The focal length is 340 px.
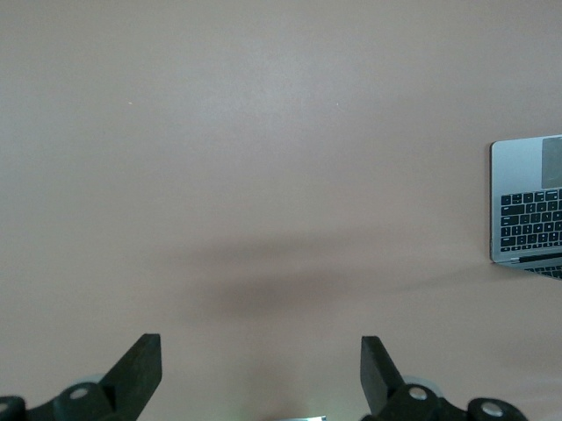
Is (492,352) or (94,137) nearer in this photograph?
(94,137)

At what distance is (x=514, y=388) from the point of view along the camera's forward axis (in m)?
0.639

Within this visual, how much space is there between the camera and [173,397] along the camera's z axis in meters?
0.625

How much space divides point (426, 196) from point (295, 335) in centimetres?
33.3

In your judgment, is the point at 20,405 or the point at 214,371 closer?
the point at 20,405

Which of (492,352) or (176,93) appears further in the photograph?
(492,352)

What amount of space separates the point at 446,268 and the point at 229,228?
38.5 cm

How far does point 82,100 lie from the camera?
0.533m

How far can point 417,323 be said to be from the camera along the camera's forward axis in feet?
2.008

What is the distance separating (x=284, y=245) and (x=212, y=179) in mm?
164

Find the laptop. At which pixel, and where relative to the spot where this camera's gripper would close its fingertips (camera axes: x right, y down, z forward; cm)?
(527,210), offset (42.8, -6.8, 41.3)

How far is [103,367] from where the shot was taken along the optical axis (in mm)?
611

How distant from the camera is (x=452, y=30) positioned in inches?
20.90

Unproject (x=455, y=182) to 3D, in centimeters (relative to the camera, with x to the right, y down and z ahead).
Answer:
(29.0, -5.3, 57.2)

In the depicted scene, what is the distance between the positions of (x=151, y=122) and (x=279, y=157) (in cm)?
21.2

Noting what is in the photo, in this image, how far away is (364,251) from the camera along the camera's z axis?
23.12 inches

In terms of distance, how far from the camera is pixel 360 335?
61.3 cm

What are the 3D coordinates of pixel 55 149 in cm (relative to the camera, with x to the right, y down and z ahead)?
(-36.8, -10.5, 54.5)
